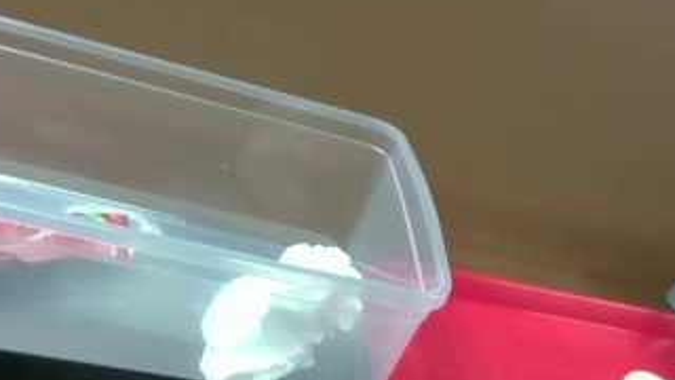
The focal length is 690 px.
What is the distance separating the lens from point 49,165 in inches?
16.83

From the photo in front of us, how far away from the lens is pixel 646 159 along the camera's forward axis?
0.672m

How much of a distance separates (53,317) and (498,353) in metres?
0.271

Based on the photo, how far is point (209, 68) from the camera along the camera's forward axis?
584mm

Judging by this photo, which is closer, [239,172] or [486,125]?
[239,172]

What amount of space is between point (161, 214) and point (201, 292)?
187mm

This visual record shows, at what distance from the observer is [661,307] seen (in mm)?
558

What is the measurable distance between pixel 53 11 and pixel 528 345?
43.9 cm

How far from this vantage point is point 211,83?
0.409 meters

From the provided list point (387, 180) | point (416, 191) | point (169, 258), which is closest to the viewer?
point (169, 258)

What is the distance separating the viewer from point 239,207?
448 millimetres

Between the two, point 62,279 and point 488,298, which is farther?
point 488,298

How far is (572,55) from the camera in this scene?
2.014ft

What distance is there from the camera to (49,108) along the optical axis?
0.410 meters

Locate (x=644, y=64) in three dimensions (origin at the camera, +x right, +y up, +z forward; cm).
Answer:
(27.9, 11.4, 62.5)

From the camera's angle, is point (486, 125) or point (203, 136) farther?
point (486, 125)

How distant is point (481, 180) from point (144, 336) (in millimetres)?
449

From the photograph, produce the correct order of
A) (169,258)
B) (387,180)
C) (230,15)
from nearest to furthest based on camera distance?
(169,258) → (387,180) → (230,15)

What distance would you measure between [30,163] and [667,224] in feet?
2.002

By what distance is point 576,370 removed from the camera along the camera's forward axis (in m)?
0.436

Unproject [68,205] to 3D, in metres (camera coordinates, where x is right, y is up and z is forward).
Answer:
(-0.165, -0.010, 0.419)

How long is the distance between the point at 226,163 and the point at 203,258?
0.598 feet

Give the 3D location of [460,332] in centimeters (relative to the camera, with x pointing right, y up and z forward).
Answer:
(7.9, -9.1, 43.4)
